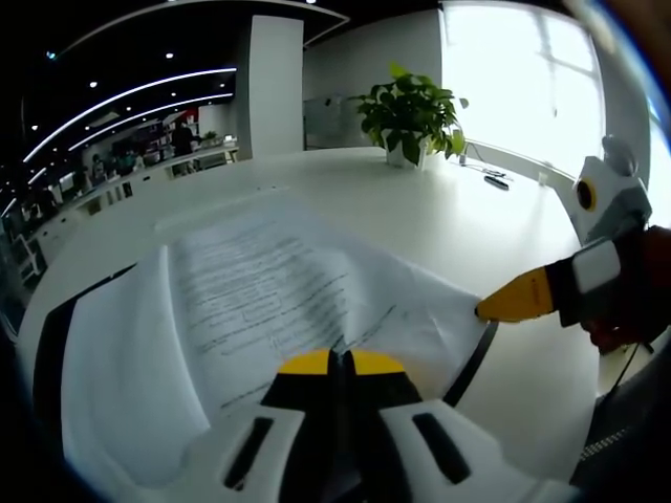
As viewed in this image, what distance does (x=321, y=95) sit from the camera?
287.2 centimetres

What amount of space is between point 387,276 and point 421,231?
0.133 metres

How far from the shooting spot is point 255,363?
11.1 centimetres

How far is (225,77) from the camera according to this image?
405.4 centimetres

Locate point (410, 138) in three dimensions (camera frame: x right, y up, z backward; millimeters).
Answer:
(209, 326, -557)

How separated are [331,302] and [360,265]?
51 millimetres

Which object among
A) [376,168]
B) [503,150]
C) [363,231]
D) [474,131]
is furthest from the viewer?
[474,131]

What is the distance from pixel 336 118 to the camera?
2.779 meters

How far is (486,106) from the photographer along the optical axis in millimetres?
1425

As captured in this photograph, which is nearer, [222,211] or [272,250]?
[272,250]

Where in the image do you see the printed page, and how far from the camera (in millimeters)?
[274,294], 162 millimeters

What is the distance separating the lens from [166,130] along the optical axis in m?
3.160

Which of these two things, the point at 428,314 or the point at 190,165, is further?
the point at 190,165

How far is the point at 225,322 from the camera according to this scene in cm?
13.5

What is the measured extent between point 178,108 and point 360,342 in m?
7.093

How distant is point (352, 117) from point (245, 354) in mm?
3187

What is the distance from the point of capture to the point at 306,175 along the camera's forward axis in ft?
1.797

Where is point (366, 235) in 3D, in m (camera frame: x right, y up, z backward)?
(0.034, 0.019, -0.267)
